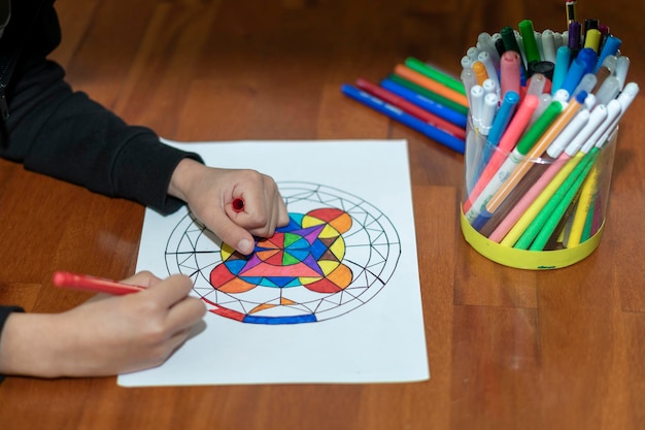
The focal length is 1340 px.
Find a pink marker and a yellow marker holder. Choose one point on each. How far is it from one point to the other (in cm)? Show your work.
Pink marker: pixel (504, 146), depth ≈ 95.2 cm
Yellow marker holder: pixel (523, 254), depth ≈ 99.1 cm
Offset across the image ≈ 8.0 cm
Depth offset = 99.1 − 95.2 = 3.9 cm
Straight-line distance = √(offset across the image² + depth offset²) = √(8.0² + 3.9²) = 8.9 cm
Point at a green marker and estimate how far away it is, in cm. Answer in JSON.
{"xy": [565, 202], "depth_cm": 96.5}
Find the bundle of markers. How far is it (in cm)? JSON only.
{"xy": [542, 132], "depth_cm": 93.0}
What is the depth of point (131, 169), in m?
1.080
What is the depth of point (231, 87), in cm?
123.3
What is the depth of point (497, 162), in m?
0.964
